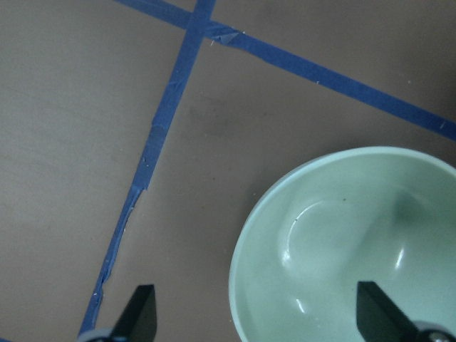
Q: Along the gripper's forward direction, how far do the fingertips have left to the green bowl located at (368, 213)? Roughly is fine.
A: 5 centimetres
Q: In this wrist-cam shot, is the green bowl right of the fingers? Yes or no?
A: yes
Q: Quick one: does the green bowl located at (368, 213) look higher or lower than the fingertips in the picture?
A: higher
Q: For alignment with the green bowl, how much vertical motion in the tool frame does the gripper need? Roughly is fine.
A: up by 3 centimetres
